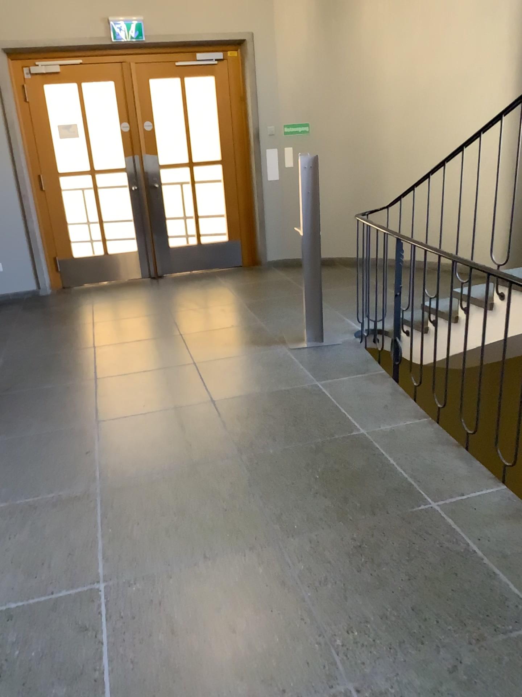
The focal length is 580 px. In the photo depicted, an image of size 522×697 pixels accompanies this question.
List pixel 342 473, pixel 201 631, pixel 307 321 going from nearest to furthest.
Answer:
pixel 201 631 < pixel 342 473 < pixel 307 321

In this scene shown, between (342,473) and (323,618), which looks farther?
(342,473)

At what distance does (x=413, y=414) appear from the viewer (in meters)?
3.23

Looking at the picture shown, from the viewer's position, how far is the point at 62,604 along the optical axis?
2068 mm

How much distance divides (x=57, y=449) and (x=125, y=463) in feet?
1.40

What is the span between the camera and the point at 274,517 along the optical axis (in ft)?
8.07

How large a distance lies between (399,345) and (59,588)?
7.58 feet

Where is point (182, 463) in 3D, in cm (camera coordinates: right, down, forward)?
(-39, 61, 291)

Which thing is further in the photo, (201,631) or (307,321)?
(307,321)

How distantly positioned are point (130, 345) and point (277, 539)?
8.54ft

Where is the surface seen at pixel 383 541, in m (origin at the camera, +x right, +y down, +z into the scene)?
(0.48, 0.78, 2.27)

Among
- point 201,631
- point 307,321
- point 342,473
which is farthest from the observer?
point 307,321

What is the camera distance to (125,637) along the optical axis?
1.91 m

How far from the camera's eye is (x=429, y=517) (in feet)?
7.85

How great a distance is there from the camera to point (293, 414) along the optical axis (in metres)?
3.34

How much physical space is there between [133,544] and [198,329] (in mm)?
2652

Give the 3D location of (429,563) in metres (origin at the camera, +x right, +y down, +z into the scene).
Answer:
(0.63, 0.82, 2.15)

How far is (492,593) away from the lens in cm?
201

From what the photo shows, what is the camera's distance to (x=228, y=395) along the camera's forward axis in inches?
143

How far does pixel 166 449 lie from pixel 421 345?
1.55 meters

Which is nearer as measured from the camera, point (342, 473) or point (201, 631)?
point (201, 631)

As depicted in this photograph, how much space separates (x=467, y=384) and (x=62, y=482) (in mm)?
2011

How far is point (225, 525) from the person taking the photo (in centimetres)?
243
